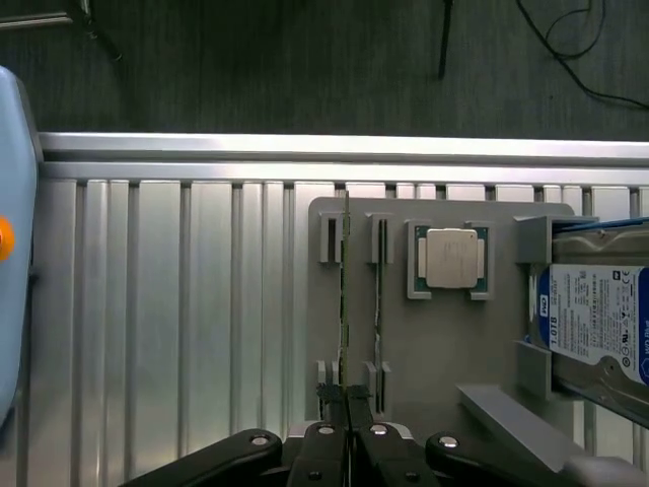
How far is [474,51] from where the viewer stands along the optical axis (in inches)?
47.40

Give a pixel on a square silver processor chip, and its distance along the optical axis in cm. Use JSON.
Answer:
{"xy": [450, 257], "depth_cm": 29.1}

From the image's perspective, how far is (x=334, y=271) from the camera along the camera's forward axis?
11.87 inches

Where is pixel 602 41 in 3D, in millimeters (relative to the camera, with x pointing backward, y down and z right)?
(-1231, -646, 870)

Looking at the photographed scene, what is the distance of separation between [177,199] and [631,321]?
0.300m

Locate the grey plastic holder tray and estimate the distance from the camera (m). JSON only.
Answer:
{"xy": [425, 345], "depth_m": 0.302}

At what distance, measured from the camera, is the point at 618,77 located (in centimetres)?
122.9

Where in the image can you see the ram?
(345, 283)

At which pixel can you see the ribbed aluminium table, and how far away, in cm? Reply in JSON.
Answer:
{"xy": [153, 304], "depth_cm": 30.4}

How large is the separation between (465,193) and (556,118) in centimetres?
113.4

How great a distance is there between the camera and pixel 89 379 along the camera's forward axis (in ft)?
0.987

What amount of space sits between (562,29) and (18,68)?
1.626 meters

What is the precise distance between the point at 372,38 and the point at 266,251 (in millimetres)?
1099

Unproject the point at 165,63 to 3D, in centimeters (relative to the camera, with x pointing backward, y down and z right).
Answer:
(-115.3, -53.8, -46.0)

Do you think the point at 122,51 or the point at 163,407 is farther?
the point at 122,51

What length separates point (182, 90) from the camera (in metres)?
1.152

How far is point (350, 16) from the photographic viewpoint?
1187 mm

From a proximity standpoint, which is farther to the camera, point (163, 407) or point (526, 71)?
point (526, 71)

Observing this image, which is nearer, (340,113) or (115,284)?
(115,284)

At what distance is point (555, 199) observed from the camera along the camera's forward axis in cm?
31.7

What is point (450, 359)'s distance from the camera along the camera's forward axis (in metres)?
0.303
